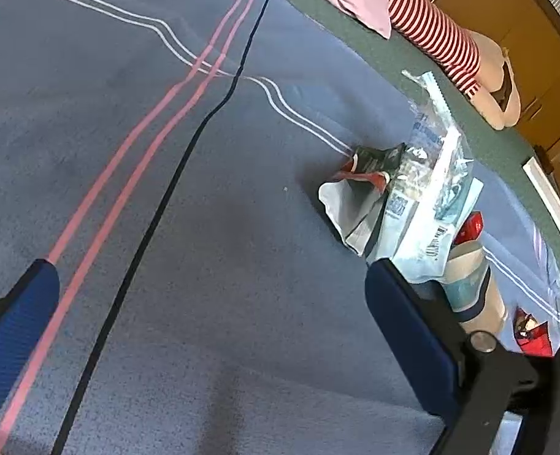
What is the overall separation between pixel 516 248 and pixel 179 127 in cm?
56.3

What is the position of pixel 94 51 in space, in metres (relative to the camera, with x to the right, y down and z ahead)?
(-0.124, -0.117, 0.211)

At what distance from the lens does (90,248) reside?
0.508 ft

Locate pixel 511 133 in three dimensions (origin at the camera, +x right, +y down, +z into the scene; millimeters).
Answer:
(891, -298, 1203)

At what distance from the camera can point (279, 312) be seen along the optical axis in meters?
0.205

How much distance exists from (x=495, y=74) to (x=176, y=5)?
1.067m

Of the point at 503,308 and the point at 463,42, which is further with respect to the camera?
the point at 463,42

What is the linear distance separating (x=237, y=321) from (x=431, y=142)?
18.5 centimetres

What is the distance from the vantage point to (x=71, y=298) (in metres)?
0.139

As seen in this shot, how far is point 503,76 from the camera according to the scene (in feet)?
3.231

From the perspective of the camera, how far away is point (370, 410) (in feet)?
0.678

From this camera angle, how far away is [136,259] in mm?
168

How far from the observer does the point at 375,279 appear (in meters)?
0.112

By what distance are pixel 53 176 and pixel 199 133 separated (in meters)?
0.105

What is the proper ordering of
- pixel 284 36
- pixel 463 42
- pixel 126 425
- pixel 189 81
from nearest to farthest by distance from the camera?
pixel 126 425
pixel 189 81
pixel 284 36
pixel 463 42

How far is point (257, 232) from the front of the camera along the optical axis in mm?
224

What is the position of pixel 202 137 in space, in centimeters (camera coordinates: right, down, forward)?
(-5.0, -5.8, 23.4)

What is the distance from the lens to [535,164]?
1.165 m

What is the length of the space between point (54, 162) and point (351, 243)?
7.67 inches

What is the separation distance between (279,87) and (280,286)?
19.2 cm

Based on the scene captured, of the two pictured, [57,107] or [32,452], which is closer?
[32,452]

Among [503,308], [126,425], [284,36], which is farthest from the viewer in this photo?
[284,36]

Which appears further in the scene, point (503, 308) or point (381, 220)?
point (503, 308)
